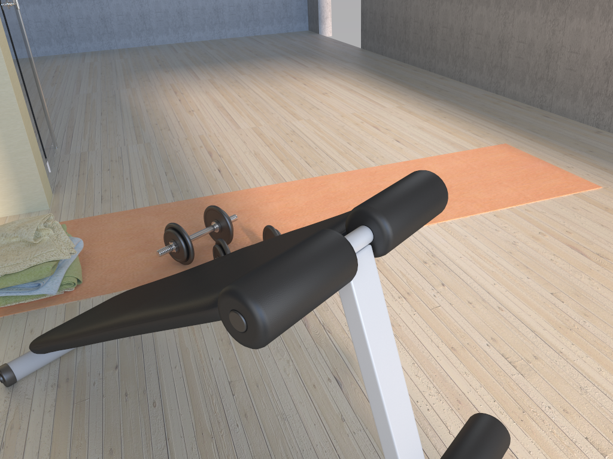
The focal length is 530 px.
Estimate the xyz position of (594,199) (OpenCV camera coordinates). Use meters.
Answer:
(1.31, -0.14, 2.43)

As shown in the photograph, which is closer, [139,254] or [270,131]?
[139,254]

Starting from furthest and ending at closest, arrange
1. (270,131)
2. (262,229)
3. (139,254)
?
(270,131)
(262,229)
(139,254)

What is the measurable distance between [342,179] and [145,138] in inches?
60.7

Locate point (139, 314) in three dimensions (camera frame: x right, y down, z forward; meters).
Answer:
(-0.29, 0.15, 0.91)

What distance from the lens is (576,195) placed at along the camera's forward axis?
97.5 inches

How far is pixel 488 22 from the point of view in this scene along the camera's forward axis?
13.4 feet

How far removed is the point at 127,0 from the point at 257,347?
7462 mm

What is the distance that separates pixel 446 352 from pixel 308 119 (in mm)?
2534

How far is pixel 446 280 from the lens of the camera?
6.25ft

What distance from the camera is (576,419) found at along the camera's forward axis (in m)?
1.33

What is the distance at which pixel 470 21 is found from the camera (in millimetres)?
4288

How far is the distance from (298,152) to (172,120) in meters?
1.26

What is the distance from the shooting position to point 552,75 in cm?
358

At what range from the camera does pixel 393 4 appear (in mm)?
5394

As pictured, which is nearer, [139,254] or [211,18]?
[139,254]

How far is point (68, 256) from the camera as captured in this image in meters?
1.92

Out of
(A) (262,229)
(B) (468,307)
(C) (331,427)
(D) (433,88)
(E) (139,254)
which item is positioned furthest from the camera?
(D) (433,88)

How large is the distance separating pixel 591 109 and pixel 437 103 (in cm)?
107

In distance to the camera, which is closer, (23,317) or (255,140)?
(23,317)

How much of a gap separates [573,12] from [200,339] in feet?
10.2

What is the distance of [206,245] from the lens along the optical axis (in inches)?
86.9

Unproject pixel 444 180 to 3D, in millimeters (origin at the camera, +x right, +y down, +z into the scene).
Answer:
(702, -251, 2700)
